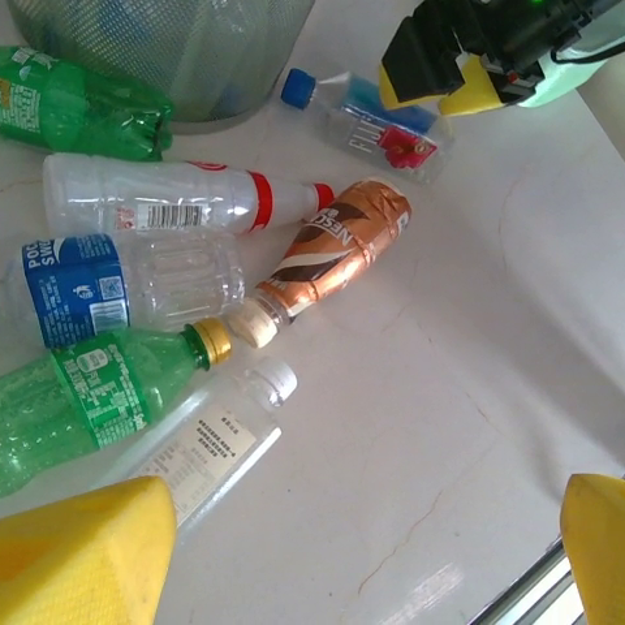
Operator: Would rotating the camera to the left push the green bottle at (35, 98) further from the centre of view?
Robot: No.
Operator: If you scanned the image starting at its right edge, which would you reach last, the white-capped bottle at (203, 455) or the green bottle at (35, 98)?
Robot: The green bottle.
Operator: In image pixels, stepping by dx = x of the plastic bottle at (95, 194) minus x of the white-capped bottle at (203, 455) moves you which way, left or right?
Robot: Left.
Operator: If the robot's leftward approach in the camera view was meant to end in line with the plastic bottle at (95, 194), which error did it make, stopped short or overshot?
Robot: Stopped short.
